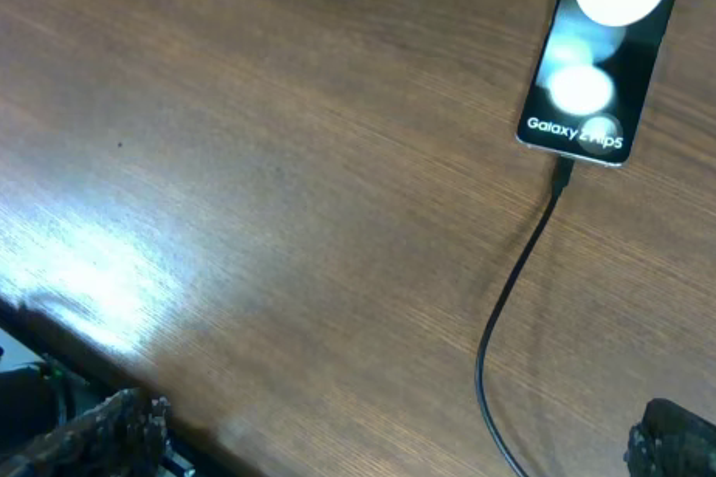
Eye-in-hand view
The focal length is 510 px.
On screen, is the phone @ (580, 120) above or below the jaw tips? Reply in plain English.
The phone @ (580, 120) appears above the jaw tips in the photo.
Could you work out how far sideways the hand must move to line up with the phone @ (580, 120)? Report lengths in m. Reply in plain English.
To line the gripper up with the phone @ (580, 120), it needs to move 0.113 m to the right.
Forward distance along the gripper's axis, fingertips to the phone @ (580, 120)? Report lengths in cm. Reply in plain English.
The forward distance from the fingertips along the approach axis to the phone @ (580, 120) is 25.4 cm.
